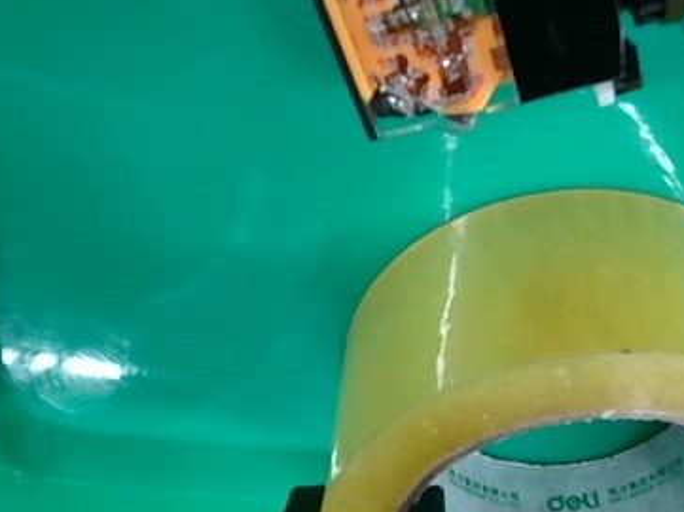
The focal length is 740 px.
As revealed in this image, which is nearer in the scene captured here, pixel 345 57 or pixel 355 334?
pixel 345 57

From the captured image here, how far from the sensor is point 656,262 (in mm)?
131

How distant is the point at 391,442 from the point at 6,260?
0.329 ft

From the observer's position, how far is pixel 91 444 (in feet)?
0.699

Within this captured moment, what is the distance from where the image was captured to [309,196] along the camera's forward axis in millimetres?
156

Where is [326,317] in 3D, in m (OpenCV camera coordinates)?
(-0.003, 0.015, 0.177)

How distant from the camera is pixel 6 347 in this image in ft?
0.628

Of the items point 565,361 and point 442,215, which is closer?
point 565,361

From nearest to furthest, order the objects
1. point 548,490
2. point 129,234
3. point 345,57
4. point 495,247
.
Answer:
point 345,57 → point 495,247 → point 129,234 → point 548,490

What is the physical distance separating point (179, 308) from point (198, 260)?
0.016 m

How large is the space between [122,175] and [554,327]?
9.3 centimetres

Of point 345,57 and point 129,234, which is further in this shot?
point 129,234

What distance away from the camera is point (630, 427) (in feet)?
0.623

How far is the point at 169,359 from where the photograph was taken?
190 millimetres

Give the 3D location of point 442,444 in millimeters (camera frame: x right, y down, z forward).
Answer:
(18, 33, 128)

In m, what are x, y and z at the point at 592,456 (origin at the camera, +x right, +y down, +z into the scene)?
(0.070, 0.056, 0.198)

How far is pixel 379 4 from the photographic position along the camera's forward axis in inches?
4.03

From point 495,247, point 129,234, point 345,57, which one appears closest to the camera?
point 345,57

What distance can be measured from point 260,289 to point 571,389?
0.080 metres

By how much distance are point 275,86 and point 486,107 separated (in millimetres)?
47

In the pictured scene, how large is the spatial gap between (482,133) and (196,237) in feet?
0.219

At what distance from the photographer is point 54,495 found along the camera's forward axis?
218mm

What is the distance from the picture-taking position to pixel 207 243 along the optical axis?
16.6 centimetres
